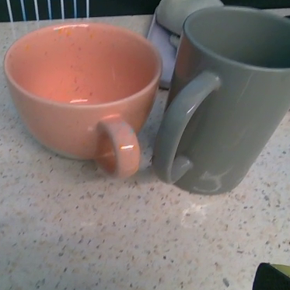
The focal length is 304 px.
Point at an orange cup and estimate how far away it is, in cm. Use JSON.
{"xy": [80, 84], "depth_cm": 28.0}
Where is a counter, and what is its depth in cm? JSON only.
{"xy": [10, 239], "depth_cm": 21.0}
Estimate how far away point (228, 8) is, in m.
0.199
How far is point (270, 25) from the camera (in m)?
0.200
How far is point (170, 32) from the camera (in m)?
0.405
